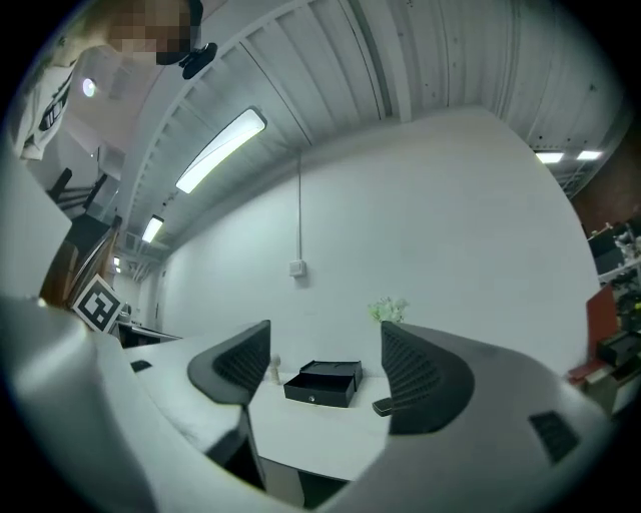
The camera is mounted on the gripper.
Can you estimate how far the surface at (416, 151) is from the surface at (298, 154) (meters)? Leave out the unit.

1.159

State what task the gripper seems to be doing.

Reaching toward a black container on a table

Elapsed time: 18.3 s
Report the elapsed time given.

18.3 s

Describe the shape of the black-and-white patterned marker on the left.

The marker is square, and it appears tilted like a diamond.

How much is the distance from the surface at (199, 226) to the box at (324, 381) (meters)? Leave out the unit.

3.053

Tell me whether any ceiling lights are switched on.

Yes, several ceiling lights are on.

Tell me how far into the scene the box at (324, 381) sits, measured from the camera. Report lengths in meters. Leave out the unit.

0.522

